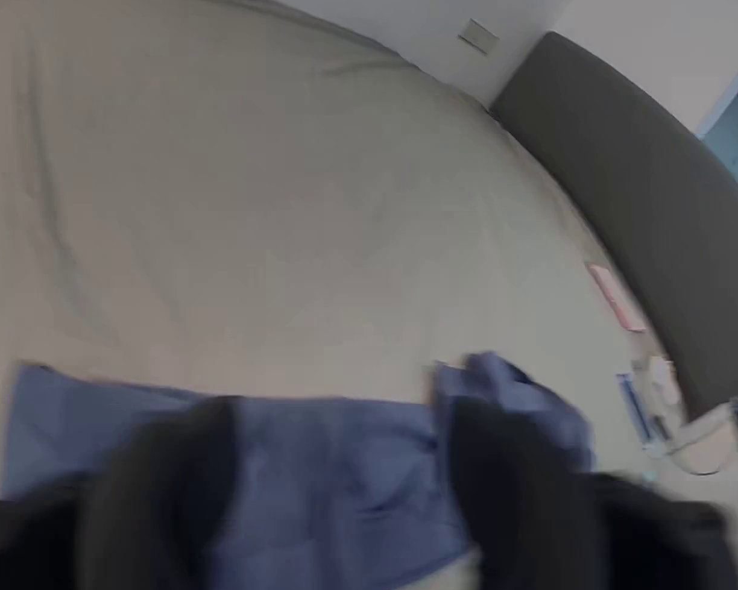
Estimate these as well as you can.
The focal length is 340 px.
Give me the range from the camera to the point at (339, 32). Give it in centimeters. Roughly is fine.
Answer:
90 centimeters.
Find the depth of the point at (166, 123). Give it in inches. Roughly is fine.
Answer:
12 inches.
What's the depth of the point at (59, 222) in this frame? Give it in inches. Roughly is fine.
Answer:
7 inches.
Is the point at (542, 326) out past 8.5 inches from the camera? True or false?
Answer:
True.
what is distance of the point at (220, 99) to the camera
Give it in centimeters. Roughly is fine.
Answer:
37 centimeters.
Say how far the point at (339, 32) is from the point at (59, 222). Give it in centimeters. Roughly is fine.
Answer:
109 centimeters.
